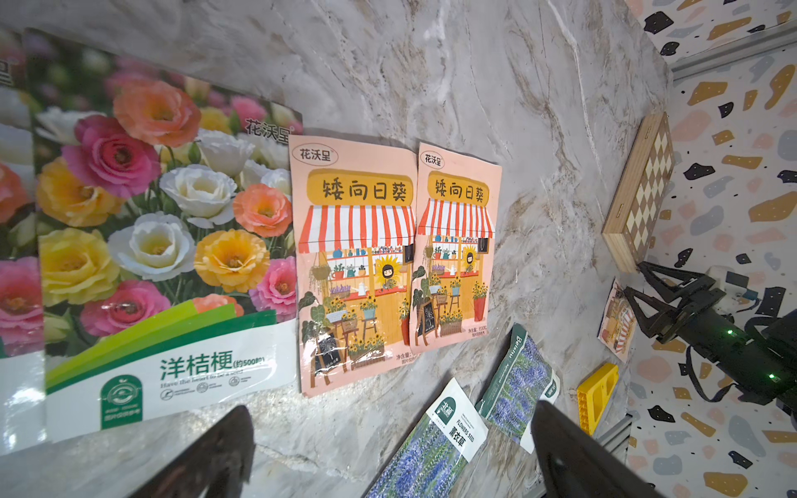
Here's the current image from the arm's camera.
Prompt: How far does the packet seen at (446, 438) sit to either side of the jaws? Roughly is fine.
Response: right: 6 cm

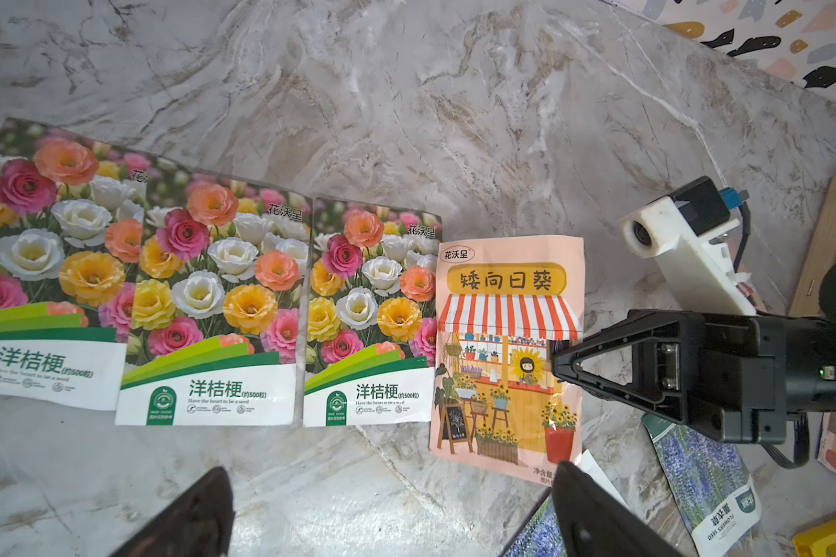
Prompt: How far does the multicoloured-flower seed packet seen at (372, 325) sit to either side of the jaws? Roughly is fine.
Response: left: 2 cm

